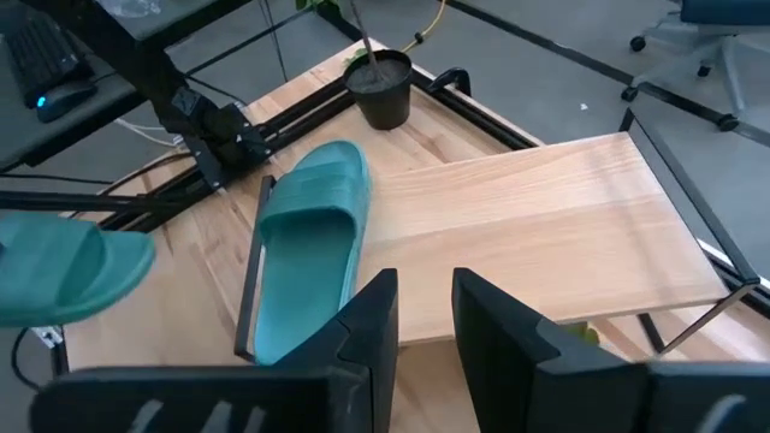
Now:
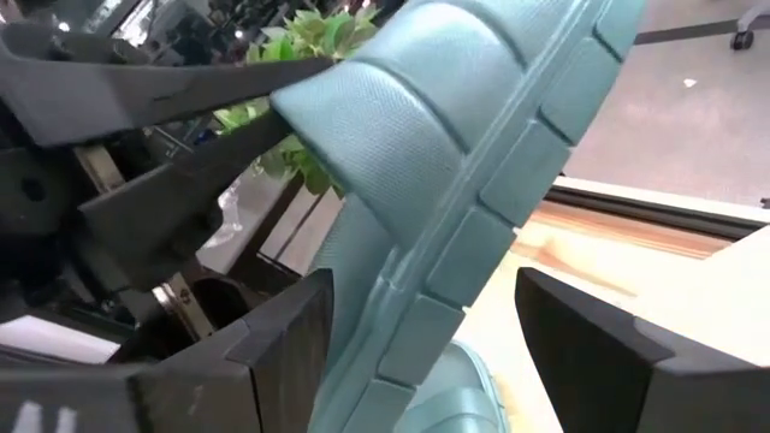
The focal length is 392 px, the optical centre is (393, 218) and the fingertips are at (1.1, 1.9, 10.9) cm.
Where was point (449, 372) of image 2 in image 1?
[341, 155]
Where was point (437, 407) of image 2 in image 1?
[325, 169]
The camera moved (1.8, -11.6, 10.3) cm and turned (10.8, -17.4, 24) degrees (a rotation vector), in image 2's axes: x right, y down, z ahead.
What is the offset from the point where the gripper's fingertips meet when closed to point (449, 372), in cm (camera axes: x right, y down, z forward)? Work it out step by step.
Same point in image 1: (341, 155)
Lens distortion: small
Corrected for the turn = (341, 155) rotated by (-10.8, 17.4, -24) degrees = (452, 229)
Disparity in y = 229 - 372 = -143 px
Pixels from centre = 229 - 218 = 11 px
Depth = (focal length * move down - pixels from centre * move ahead) / disparity = (392 * (-11.6) - 11 * 10.3) / (-143) = (-4547.2 - 113.3) / (-143) = -4660.5 / (-143) = 32.6 cm
Right of the camera = (x - centre x) * depth / focal length = (449 - 393) * 32.6 / 392 = 4.7 cm
Down from the camera = (y - centre y) * depth / focal length = (372 - 218) * 32.6 / 392 = 12.8 cm
Offset = (right, down, depth) - fingertips = (4.7, 12.8, 32.6) - (1.1, 1.9, 10.9) = (3.6, 10.9, 21.7) cm
Between the fingers? no
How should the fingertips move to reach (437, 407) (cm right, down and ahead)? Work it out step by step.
Same point in image 1: (325, 169)
Lens distortion: small
Corrected for the turn = (325, 169) rotated by (-10.8, 17.4, -24) degrees = (443, 249)
Disparity in y = 249 - 407 = -158 px
Pixels from centre = 249 - 218 = 31 px
Depth = (focal length * move down - pixels from centre * move ahead) / disparity = (392 * (-11.6) - 31 * 10.3) / (-158) = (-4547.2 - 319.3) / (-158) = -4866.5 / (-158) = 30.8 cm
Right of the camera ≈ 3.5 cm
Down from the camera ≈ 15.0 cm
Offset = (right, down, depth) - fingertips = (3.5, 15.0, 30.8) - (1.1, 1.9, 10.9) = (2.4, 13.1, 19.9) cm
Between the fingers? no
